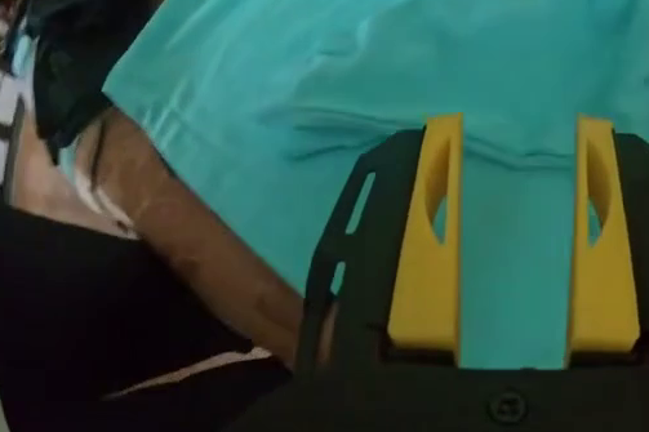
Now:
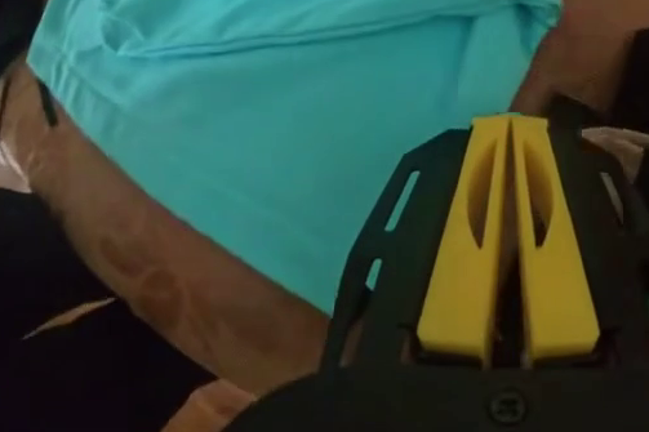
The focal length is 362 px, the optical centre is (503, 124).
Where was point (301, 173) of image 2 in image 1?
[532, 203]
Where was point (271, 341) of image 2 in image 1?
hidden
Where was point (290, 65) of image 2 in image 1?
[505, 98]
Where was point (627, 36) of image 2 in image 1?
out of view
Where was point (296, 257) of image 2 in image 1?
[531, 291]
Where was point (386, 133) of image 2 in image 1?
hidden
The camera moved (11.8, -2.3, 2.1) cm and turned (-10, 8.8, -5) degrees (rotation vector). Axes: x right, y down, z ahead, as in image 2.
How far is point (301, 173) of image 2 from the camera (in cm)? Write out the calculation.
Match in image 1: (532, 203)
Lens distortion: too large to triangulate
Estimated depth ~ 22.5 cm
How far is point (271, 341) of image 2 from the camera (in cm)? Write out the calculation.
Match in image 1: hidden, so can't triangulate
Estimated depth ~ 20.8 cm
